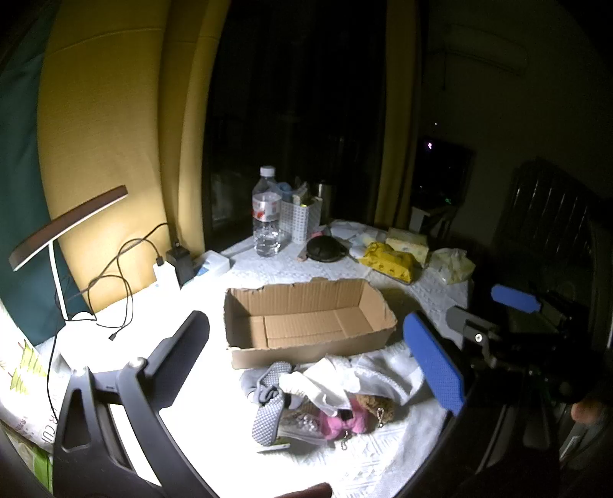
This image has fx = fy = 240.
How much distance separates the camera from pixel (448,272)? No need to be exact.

54 centimetres

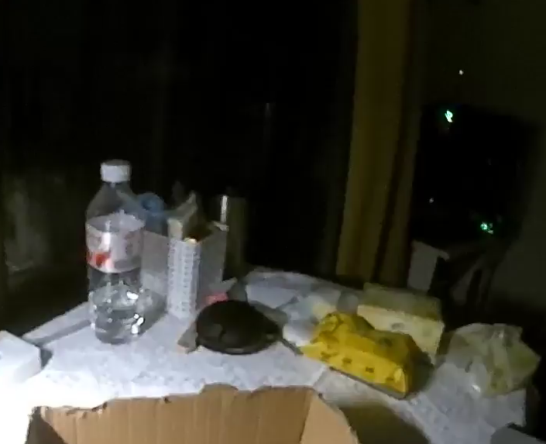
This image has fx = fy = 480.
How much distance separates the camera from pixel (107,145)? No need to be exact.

68 centimetres

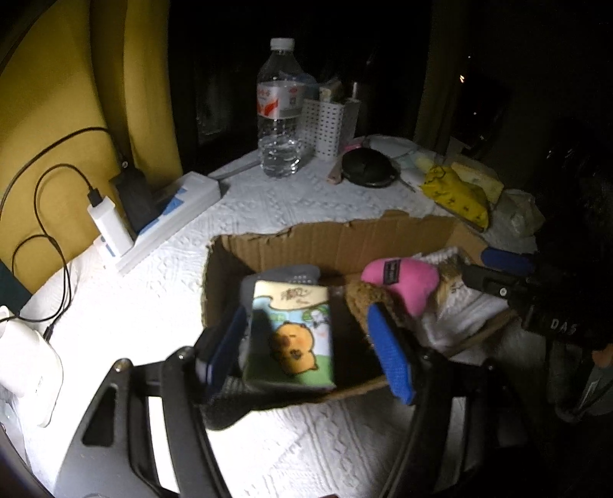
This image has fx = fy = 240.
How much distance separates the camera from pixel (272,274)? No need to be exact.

19 centimetres

